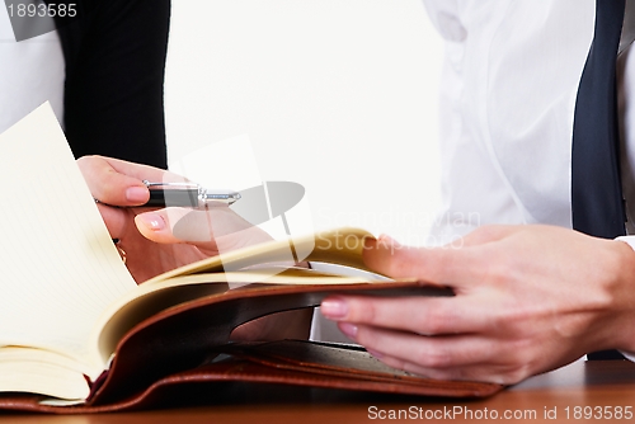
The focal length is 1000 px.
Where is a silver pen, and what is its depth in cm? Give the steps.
Location: (187, 194)
Endpoints: (150, 193), (239, 197)
Size in pixels = sqrt((239 - 150)**2 + (197 - 193)**2) = 89 px
Physical size ~ 5.0 cm
Depth = focal length * physical size / size in pixels = 1000 * 5.0 / 89 = 56.2 cm
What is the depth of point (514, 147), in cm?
69.6
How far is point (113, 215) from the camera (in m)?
0.58
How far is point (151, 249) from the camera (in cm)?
61.5
